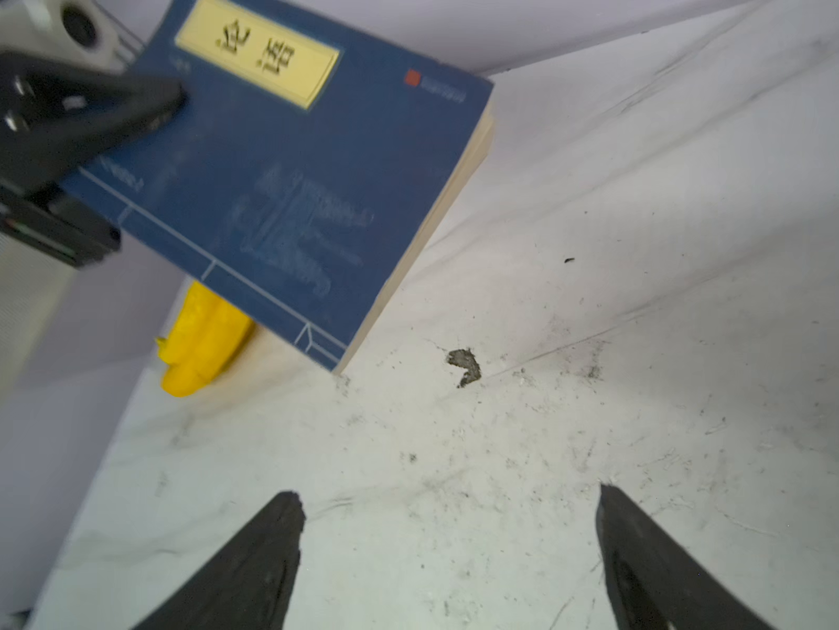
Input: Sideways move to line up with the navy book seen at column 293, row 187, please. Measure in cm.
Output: 6.5 cm to the left, more or less.
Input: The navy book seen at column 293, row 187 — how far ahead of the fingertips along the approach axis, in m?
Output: Looks like 0.103 m.
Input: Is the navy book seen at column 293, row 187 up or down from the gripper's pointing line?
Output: It's up.
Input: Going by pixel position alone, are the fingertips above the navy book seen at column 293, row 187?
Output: No.
